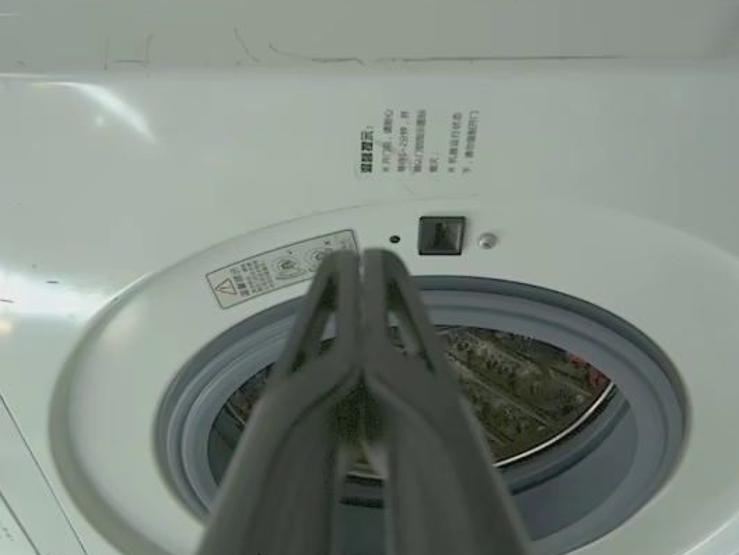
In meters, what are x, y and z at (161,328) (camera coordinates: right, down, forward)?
(-0.114, 0.027, 0.379)

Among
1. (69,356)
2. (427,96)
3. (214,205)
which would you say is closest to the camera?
(427,96)

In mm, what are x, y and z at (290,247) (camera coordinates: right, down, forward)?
(-39, -16, 340)

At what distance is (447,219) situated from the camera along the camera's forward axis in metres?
0.330

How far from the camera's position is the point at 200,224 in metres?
0.306

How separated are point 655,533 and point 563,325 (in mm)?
265

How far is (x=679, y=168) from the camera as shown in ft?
0.948

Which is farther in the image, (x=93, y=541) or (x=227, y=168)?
(x=93, y=541)

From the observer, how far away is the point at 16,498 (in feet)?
1.560

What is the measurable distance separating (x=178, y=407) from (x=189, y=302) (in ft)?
0.294

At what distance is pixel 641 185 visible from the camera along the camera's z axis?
29.4 cm

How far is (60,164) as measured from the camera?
28.4 centimetres

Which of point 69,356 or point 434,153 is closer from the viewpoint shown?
point 434,153

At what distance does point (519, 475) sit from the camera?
1.982 ft

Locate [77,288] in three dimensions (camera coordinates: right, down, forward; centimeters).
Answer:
(-14.2, 0.5, 33.3)

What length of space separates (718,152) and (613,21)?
69mm

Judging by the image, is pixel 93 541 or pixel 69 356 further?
pixel 93 541

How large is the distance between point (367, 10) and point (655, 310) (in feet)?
0.727

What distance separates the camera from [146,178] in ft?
0.948

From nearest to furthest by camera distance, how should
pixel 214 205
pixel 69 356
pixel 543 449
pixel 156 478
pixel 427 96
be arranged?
pixel 427 96, pixel 214 205, pixel 69 356, pixel 156 478, pixel 543 449

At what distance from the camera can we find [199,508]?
19.82 inches

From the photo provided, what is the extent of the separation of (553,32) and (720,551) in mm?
447

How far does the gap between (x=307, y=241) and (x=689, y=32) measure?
0.190m
